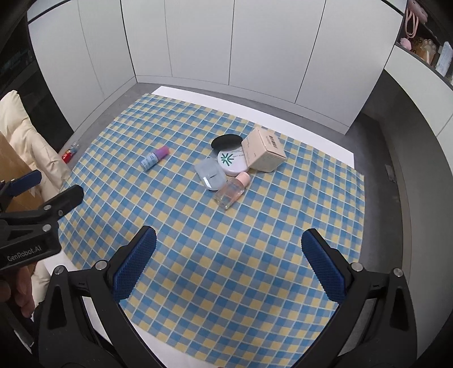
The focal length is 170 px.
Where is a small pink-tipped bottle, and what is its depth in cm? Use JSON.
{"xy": [232, 190], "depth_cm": 25.5}
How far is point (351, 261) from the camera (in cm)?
21.1
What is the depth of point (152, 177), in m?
0.276
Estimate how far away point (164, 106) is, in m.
0.376
